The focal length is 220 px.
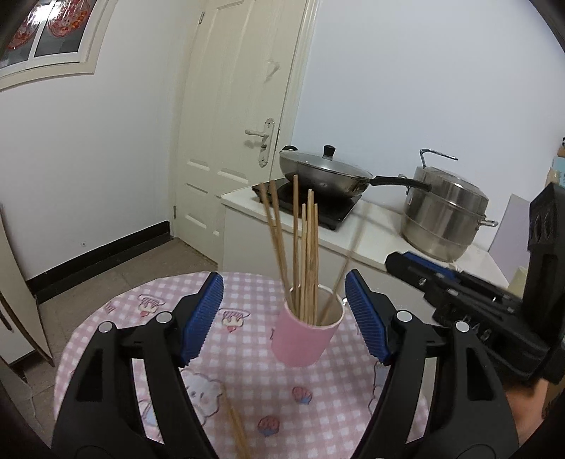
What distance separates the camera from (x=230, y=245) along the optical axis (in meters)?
0.653

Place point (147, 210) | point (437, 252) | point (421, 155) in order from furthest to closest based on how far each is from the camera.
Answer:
point (147, 210)
point (421, 155)
point (437, 252)

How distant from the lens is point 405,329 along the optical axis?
6.6cm

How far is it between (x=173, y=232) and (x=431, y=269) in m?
1.846

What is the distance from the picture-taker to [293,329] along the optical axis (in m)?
0.234

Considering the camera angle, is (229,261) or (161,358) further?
(229,261)

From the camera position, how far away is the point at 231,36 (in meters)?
0.944

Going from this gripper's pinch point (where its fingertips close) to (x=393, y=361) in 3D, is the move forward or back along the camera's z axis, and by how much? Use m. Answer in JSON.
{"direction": "back", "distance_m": 0.072}

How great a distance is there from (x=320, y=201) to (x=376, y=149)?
0.399 m

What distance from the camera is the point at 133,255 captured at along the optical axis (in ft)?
4.318

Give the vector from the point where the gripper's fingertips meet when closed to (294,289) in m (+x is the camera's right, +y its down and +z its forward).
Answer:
(0.013, 0.060, 0.147)

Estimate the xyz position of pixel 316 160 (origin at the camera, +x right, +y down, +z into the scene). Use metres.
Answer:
(0.095, -0.168, 0.630)

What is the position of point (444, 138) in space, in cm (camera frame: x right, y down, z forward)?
(64.1, -31.8, 66.6)

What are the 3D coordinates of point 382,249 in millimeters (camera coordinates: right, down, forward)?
(249, 81, 513)

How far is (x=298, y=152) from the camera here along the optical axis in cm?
72.2

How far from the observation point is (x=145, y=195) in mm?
1390

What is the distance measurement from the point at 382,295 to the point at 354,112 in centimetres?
89.9

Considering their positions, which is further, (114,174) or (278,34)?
(114,174)

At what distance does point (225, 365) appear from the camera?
9.63 inches

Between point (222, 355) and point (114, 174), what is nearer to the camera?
point (222, 355)

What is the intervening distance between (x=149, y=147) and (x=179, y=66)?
62.5cm

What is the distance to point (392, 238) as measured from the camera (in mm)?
591

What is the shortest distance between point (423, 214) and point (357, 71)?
0.655 meters

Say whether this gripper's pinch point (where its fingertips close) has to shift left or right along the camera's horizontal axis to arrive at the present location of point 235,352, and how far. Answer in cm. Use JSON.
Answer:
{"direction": "left", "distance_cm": 7.1}

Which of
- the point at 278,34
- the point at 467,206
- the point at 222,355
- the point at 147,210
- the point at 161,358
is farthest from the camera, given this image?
the point at 147,210

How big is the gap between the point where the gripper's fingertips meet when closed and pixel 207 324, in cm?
5.7

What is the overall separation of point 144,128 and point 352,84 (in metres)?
1.302
